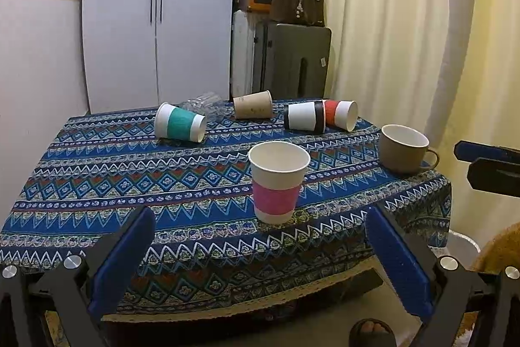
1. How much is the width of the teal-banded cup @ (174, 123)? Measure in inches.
2.3 in
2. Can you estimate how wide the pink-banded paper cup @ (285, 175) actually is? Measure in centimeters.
6.2 cm
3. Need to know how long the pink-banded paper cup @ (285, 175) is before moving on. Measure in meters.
0.108 m
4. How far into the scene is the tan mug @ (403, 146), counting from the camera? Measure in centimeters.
41.7 cm
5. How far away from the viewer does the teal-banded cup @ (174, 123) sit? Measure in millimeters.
488 mm
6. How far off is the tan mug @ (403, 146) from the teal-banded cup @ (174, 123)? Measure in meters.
0.427 m
